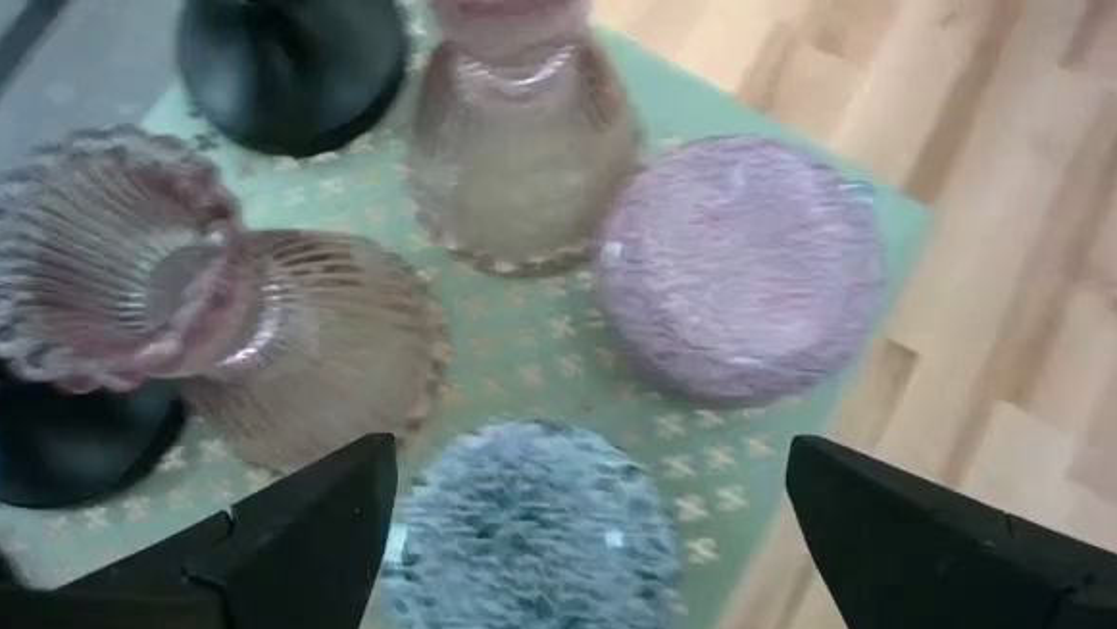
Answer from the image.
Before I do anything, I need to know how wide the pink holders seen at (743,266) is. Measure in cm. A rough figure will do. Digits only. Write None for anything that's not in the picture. 6
